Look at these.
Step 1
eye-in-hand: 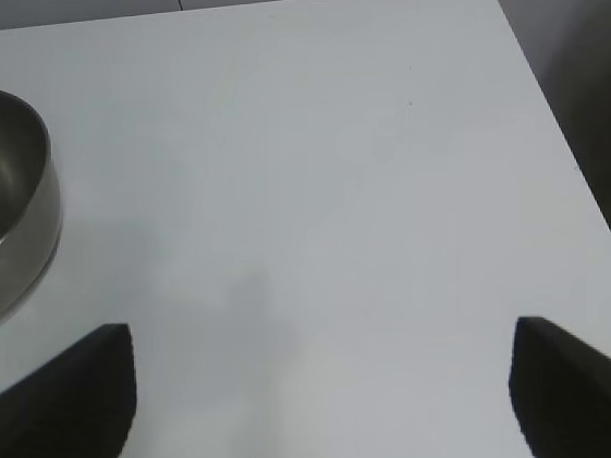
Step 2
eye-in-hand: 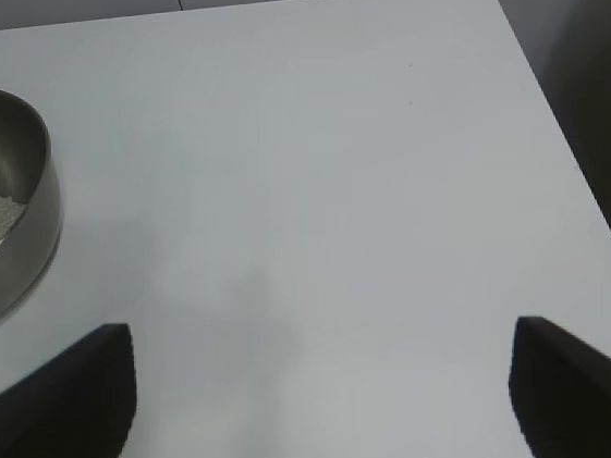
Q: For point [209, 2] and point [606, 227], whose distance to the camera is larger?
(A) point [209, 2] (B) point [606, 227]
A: A
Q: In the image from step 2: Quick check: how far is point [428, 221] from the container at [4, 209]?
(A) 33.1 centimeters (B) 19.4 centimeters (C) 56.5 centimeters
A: A
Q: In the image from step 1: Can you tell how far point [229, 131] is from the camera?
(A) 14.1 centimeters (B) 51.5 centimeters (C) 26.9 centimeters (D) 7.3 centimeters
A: B
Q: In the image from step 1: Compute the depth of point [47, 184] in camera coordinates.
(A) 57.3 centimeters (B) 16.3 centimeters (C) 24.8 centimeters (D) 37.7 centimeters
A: D
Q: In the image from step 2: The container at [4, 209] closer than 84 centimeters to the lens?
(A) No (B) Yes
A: B
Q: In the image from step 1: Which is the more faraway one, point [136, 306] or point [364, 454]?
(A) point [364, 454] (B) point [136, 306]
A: B
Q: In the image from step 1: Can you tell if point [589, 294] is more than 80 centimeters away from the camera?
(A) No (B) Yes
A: A
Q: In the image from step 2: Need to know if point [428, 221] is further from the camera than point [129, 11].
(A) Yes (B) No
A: B
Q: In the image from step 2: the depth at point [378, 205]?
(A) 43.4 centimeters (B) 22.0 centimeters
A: A
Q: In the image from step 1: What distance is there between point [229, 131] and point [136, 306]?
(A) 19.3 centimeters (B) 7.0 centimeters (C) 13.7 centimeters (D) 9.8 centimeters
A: A
